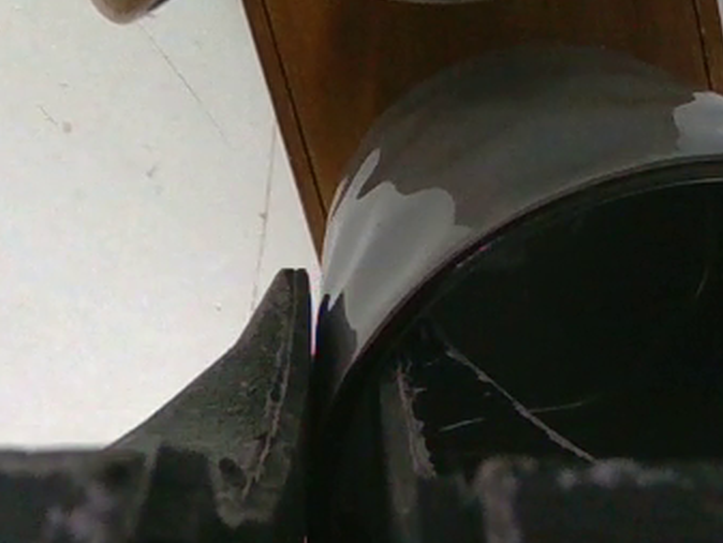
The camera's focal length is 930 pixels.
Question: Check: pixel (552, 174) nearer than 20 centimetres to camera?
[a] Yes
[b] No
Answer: a

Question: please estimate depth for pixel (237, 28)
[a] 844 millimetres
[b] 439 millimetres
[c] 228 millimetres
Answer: c

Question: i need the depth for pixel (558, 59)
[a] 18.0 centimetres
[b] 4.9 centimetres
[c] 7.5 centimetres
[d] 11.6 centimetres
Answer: a

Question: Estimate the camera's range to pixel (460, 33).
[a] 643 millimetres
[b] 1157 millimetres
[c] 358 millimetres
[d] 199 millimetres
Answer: d

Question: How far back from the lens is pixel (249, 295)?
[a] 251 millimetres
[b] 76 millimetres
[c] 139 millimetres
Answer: a

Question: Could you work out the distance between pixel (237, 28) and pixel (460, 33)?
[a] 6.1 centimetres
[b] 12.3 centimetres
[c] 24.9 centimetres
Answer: a

